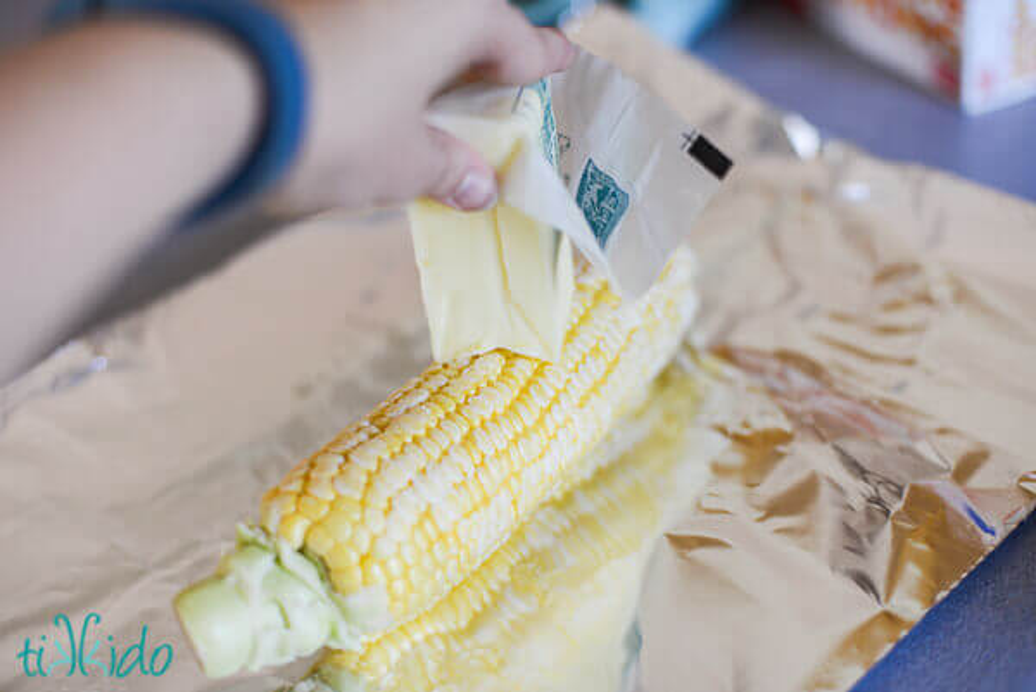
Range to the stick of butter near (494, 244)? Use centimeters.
35.8 cm
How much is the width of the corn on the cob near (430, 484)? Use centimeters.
5.0 cm
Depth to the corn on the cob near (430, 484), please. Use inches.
13.7 in
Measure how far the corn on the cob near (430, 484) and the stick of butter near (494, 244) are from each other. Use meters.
0.068 m
